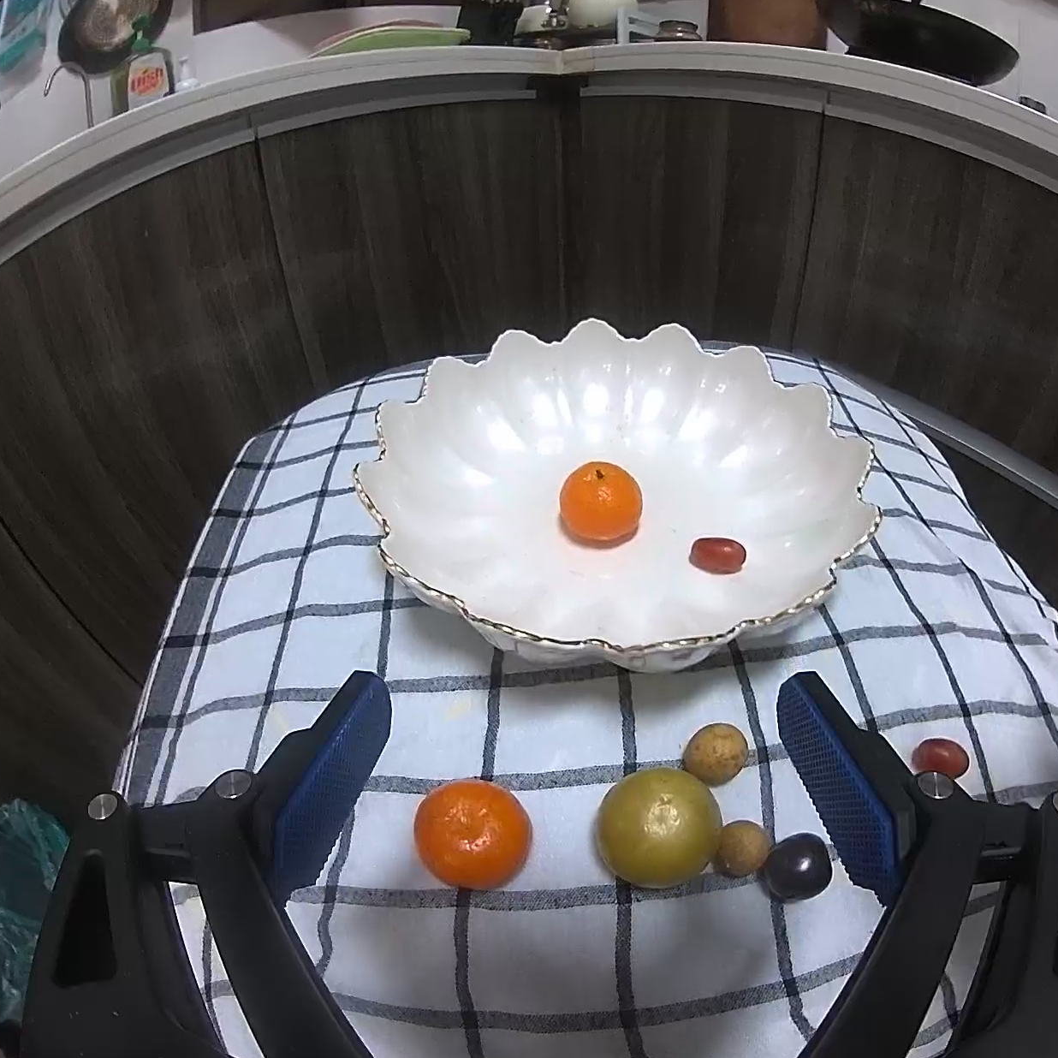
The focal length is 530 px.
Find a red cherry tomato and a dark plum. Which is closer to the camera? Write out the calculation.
Red cherry tomato: pixel (716, 555), depth ≈ 27.6 cm
Dark plum: pixel (798, 864), depth ≈ 15.8 cm
Comparison: 15.8 < 27.6
Closer: dark plum
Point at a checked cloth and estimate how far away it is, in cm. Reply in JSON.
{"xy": [556, 944], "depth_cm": 15.5}
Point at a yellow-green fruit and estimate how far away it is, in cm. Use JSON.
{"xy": [659, 824], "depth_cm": 15.8}
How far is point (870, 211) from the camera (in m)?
0.430
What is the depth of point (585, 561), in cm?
29.0
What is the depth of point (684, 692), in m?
0.239
